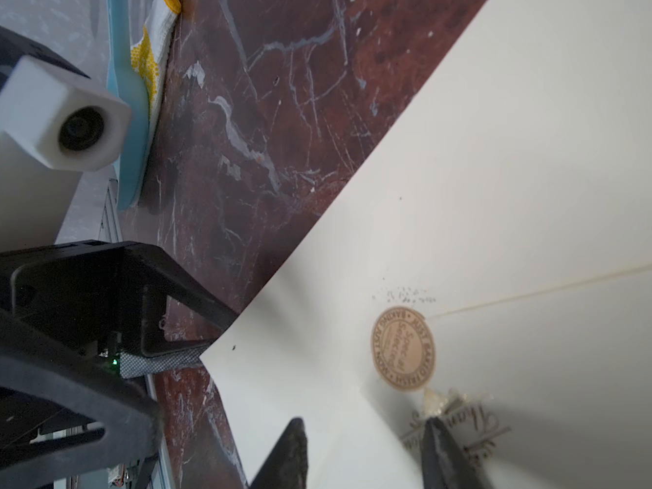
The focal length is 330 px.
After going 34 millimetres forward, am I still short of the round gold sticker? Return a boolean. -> false
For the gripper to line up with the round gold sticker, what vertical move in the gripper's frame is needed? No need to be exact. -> 15 millimetres up
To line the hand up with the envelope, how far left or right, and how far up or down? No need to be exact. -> 47 millimetres to the right and 51 millimetres up
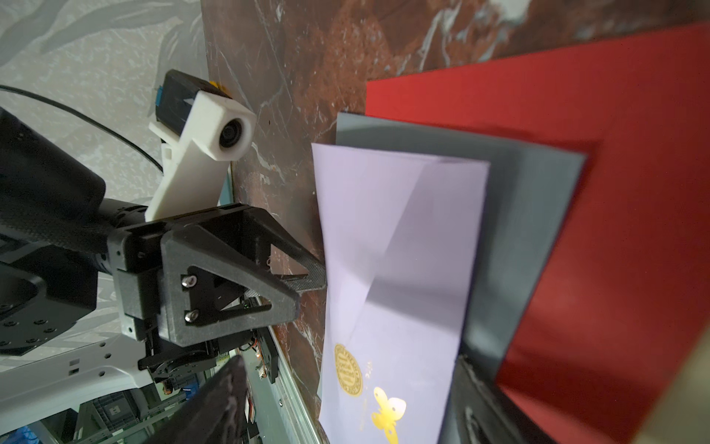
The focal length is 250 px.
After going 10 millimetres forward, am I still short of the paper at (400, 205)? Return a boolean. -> true
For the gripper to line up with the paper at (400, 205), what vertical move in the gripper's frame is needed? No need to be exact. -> 48 millimetres up
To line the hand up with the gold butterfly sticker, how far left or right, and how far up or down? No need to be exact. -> 24 millimetres to the right and 51 millimetres down
